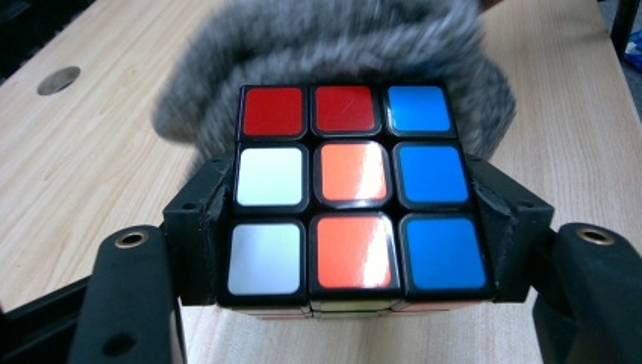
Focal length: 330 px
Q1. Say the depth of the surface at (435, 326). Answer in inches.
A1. 6.1

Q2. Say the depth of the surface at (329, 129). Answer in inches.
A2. 3.6

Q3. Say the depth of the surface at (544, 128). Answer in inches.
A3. 8.1

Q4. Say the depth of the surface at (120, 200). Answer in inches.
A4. 9.4

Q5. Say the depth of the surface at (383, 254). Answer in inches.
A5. 3.0

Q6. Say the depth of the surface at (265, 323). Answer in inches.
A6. 6.7

